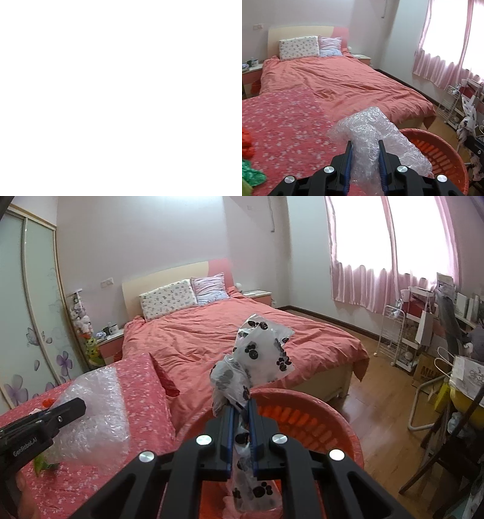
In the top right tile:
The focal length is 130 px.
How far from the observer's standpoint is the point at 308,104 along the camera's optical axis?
1.272 feet

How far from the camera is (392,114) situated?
870mm

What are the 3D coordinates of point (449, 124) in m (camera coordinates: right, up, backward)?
(1.391, -0.394, -1.743)

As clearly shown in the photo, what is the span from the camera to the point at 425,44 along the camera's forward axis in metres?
2.24

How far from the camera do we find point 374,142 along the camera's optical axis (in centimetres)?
11.5

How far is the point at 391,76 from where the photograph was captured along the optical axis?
122.73 inches

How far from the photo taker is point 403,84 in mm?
2866

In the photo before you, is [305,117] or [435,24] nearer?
[305,117]

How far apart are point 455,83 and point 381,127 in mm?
2289

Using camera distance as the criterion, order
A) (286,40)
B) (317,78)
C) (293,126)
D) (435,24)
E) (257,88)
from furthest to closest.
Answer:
(435,24) → (286,40) → (257,88) → (317,78) → (293,126)

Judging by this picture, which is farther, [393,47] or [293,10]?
[393,47]

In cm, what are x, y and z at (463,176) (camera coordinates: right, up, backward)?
(27.4, -20.3, -22.6)

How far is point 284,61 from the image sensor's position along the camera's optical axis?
65.88 inches

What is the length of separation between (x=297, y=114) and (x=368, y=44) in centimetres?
286.4

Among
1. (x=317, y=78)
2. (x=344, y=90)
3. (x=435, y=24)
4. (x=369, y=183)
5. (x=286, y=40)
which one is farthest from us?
(x=435, y=24)

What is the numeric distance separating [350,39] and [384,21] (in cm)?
100.9

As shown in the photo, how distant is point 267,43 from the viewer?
1.59m

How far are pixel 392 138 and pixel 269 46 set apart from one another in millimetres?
2347

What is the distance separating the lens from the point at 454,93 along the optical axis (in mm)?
1598

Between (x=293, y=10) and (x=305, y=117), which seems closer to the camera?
(x=305, y=117)

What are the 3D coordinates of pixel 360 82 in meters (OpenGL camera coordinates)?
(-0.027, 0.156, -1.317)

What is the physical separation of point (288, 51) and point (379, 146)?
2143 mm

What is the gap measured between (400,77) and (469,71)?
62.23 inches
